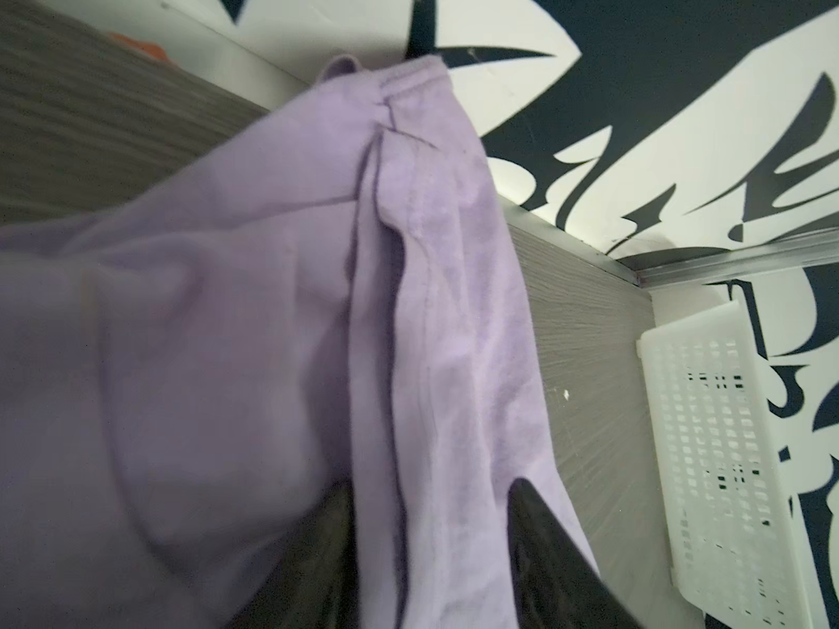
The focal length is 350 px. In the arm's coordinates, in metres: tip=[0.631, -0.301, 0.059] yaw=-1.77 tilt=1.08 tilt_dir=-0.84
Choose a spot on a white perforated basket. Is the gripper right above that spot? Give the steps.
White perforated basket: at (736, 577)
Spot straight below the gripper: (352, 490)
Gap right in the picture: about 0.429 m
Gap up in the picture: about -0.117 m
Picture right, in the arm's axes = (cos(yaw), sin(yaw)) = (cos(-1.77), sin(-1.77)) = (-0.198, -0.980)
Picture up, in the arm's axes = (-sin(yaw), cos(yaw)) = (0.980, -0.198)
Move = gap right * picture right + gap up * picture up = 0.429 * (-0.198, -0.980) + (-0.117) * (0.980, -0.198) = (-0.200, -0.397) m
New position = tip + move = (0.631, -0.301) + (-0.200, -0.397) = (0.431, -0.698) m
Length of the move = sqrt((-0.200)^2 + (-0.397)^2) = 0.445 m
Lined up (within 0.02 m)? 0.445 >= 0.02, so no
